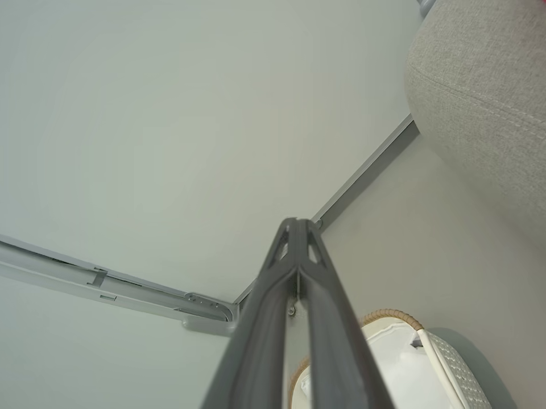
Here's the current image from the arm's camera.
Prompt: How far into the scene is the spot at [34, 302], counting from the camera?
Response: 0.604 metres

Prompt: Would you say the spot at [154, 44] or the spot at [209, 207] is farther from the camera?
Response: The spot at [209, 207]

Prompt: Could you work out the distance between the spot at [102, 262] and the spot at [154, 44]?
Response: 0.579 metres

